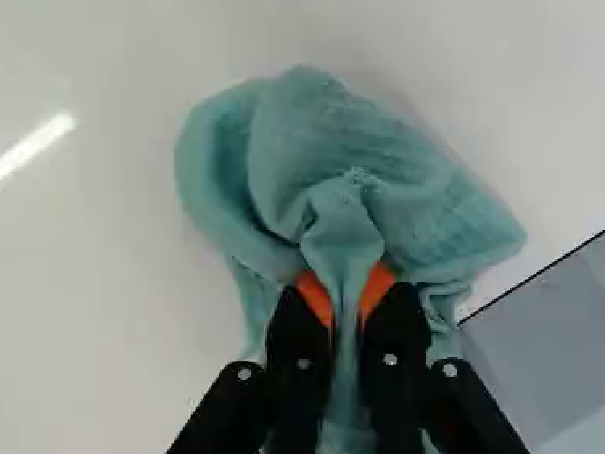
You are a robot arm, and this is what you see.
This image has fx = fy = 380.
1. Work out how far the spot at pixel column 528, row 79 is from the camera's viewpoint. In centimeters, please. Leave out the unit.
18.0
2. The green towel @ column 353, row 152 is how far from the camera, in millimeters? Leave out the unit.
173
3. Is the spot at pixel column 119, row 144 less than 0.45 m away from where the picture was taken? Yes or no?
yes
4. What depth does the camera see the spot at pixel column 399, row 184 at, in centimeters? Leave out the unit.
17.3
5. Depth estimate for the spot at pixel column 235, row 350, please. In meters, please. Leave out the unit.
0.229
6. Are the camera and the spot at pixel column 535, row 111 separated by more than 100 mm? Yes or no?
yes
